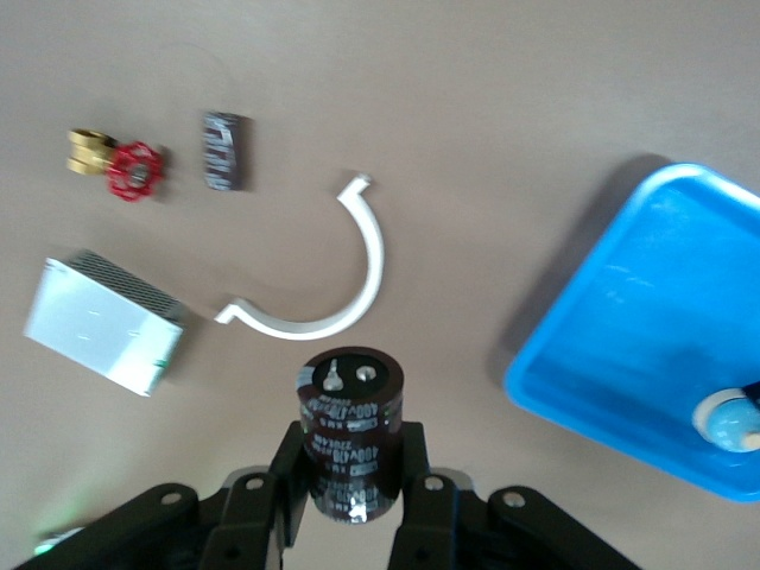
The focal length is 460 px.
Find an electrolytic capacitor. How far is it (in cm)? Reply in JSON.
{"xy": [348, 431], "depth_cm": 12.1}
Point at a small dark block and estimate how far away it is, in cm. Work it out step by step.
Location: (222, 151)
Edge pixels: (225, 113), (225, 190)
Apparent span = 190 - 113 = 77 px
Physical span ~ 6.2 cm
Distance from the camera = focal length * physical span / apparent span = 460 * 6.2 / 77 = 37.0 cm
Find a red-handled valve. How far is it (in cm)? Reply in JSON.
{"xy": [119, 168], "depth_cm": 37.0}
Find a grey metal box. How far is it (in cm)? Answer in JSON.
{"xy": [105, 322], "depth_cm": 43.6}
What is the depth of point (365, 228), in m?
0.401
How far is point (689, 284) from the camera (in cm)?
42.7
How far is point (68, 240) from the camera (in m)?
0.445
